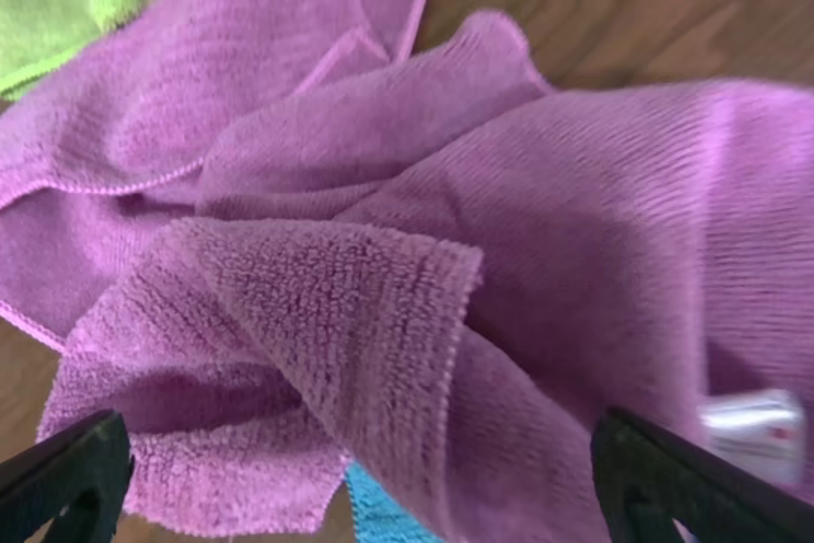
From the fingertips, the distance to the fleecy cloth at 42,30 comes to 269 millimeters.
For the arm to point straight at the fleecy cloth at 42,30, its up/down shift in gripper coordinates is 79 millimeters up.
